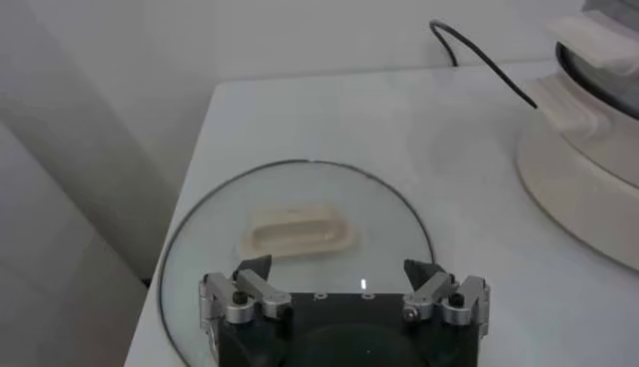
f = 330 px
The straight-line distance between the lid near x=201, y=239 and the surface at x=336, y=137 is 23.1 centimeters.
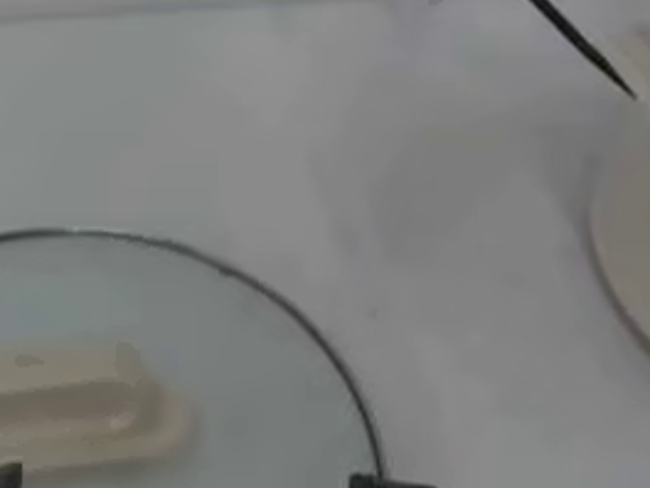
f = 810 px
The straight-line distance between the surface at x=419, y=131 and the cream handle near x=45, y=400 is 30.4 centimeters.
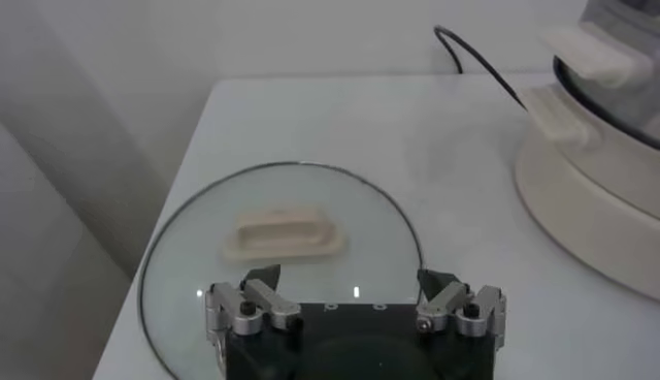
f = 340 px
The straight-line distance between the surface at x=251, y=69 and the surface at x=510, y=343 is 54.2 centimeters.
